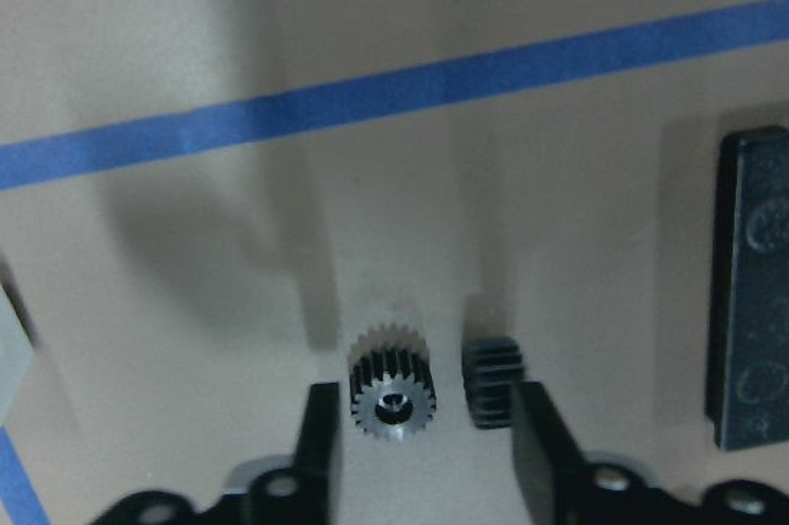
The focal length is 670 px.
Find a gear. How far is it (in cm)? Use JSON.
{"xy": [393, 402], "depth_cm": 16.8}
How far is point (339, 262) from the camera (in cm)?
16.2
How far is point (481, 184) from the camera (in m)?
0.157
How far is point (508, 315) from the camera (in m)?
0.171
